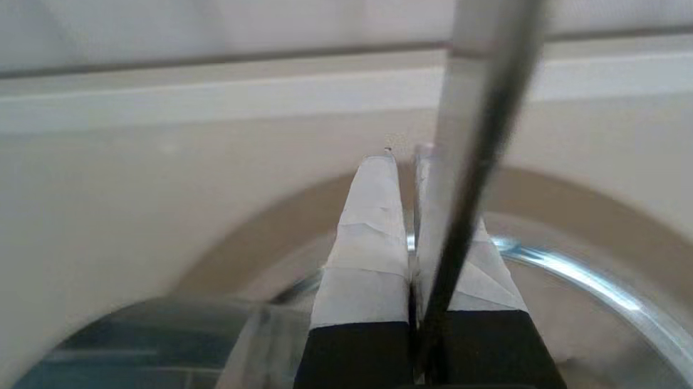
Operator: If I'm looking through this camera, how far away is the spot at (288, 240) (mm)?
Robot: Close to 231 mm.
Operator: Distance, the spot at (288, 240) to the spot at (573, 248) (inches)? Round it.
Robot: 5 in or so.
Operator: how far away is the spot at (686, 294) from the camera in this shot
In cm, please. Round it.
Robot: The depth is 19 cm.
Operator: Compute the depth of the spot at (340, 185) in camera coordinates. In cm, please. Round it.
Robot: 25 cm, roughly.
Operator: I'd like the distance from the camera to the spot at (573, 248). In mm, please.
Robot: Roughly 206 mm from the viewpoint.
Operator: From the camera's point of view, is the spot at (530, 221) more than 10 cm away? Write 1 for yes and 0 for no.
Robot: 1
